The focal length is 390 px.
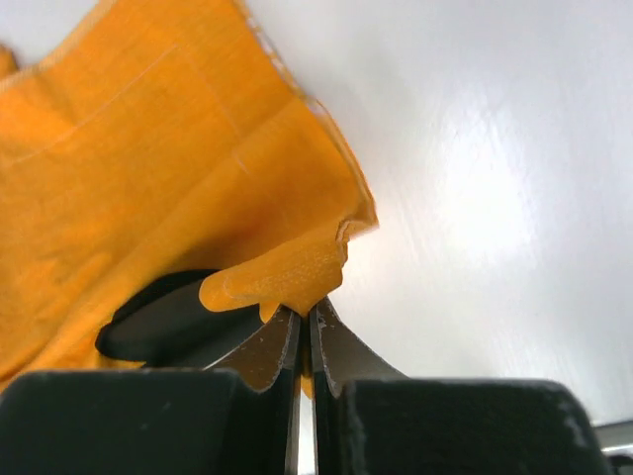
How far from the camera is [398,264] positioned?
29.1 centimetres

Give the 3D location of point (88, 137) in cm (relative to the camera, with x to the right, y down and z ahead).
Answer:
(-16.0, -7.3, 26.9)

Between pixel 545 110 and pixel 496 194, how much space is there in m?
0.059

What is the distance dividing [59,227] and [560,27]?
36.2 centimetres

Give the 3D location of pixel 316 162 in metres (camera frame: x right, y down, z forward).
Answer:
(0.000, -0.052, 0.261)

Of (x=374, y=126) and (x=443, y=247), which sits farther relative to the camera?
(x=443, y=247)

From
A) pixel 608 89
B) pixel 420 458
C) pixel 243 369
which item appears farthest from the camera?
pixel 608 89

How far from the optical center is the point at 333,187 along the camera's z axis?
264 mm

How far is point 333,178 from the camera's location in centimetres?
26.3

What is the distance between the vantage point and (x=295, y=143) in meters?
0.258

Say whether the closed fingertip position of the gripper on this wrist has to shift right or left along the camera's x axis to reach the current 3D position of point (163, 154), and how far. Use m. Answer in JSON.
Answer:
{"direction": "left", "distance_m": 0.103}

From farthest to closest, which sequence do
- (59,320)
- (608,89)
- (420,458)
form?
(59,320) > (608,89) > (420,458)

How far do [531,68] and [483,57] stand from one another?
0.099 ft

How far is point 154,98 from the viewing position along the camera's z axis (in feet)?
0.852

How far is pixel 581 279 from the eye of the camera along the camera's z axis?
27.5 centimetres

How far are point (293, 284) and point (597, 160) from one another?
0.759 feet

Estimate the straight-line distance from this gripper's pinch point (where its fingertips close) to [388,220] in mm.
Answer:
147

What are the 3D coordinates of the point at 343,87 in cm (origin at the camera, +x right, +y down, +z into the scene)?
(1.8, -10.1, 25.5)

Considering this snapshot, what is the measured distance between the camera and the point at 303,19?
0.245 meters

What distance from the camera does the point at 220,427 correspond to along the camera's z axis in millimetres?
31

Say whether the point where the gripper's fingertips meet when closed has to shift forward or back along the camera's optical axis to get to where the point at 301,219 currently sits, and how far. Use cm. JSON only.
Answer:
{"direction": "forward", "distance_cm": 12.0}

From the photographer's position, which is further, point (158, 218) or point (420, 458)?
point (158, 218)

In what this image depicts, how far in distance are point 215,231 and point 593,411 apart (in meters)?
0.332

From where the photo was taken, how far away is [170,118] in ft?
0.862

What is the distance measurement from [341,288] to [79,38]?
0.254 m

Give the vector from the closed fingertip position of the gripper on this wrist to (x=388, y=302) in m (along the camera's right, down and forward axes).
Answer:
(0.060, 0.028, 0.154)
